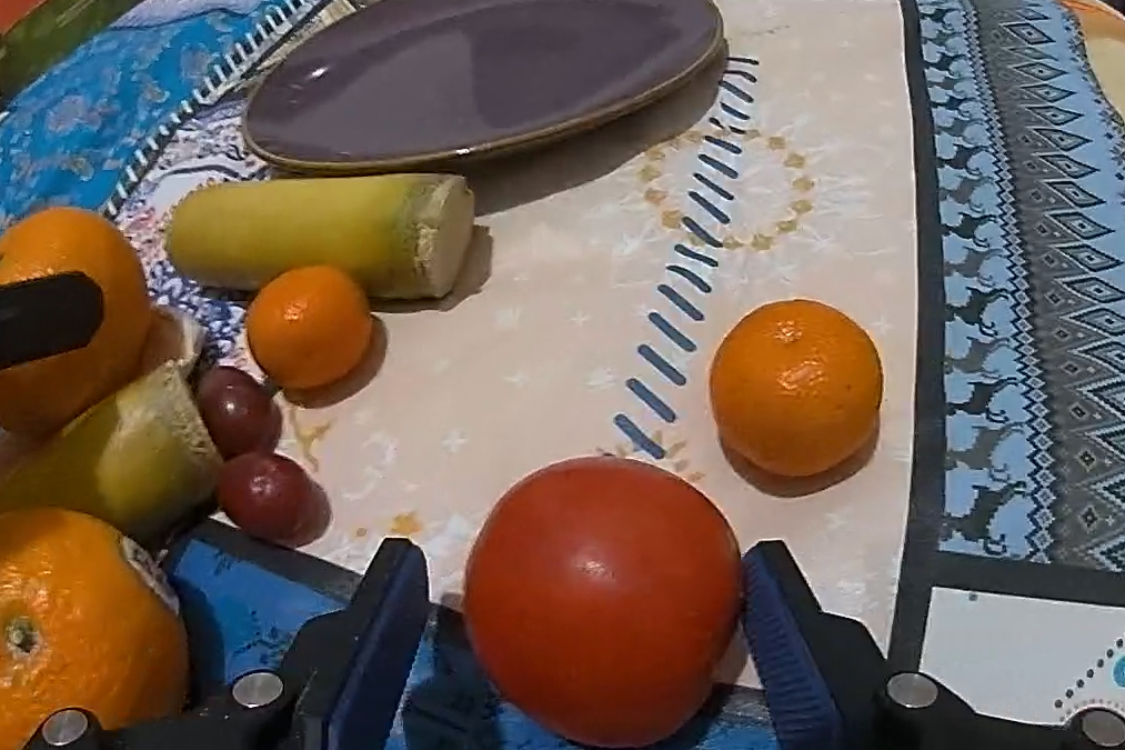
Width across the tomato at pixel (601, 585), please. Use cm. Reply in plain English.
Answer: The tomato at pixel (601, 585) is approximately 4 centimeters in width.
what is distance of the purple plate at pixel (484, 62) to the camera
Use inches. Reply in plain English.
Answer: The z-distance from the camera to the purple plate at pixel (484, 62) is 11 inches.
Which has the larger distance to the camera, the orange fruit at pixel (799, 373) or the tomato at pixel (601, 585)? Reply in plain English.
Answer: For the orange fruit at pixel (799, 373) versus the tomato at pixel (601, 585), the deeper object is the orange fruit.
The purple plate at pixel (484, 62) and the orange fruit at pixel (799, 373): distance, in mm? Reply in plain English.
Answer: The real-world distance between the purple plate at pixel (484, 62) and the orange fruit at pixel (799, 373) is approximately 210 millimeters.
